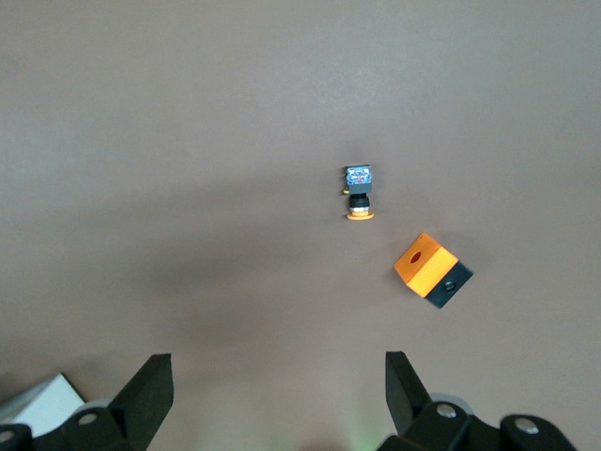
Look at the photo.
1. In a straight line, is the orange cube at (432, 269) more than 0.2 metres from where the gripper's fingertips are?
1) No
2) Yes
2
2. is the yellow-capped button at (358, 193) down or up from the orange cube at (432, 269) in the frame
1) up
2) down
1
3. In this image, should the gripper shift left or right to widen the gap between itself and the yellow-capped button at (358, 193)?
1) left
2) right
1
